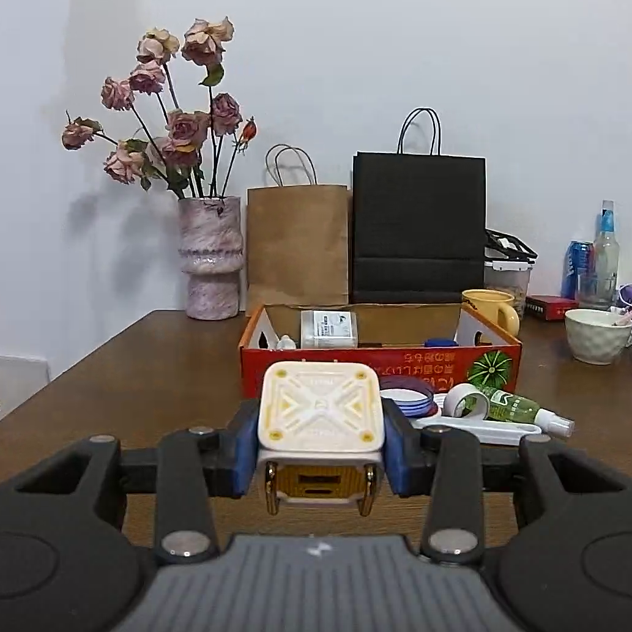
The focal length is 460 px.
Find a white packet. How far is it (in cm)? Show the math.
Pixel: (328, 328)
Edges: (300, 329), (356, 329)
Apparent span = 356 - 300 = 56 px
Real span: about 8.4 cm
Distance = focal length * real span / apparent span = 460 * 8.4 / 56 = 69.0 cm
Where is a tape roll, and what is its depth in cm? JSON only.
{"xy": [465, 401], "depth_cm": 46.3}
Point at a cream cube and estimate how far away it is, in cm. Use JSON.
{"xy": [319, 410], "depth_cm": 13.3}
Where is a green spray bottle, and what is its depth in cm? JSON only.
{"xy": [523, 410], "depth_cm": 43.8}
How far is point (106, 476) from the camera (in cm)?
7.9
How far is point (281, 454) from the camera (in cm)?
12.0
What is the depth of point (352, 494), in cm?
12.7
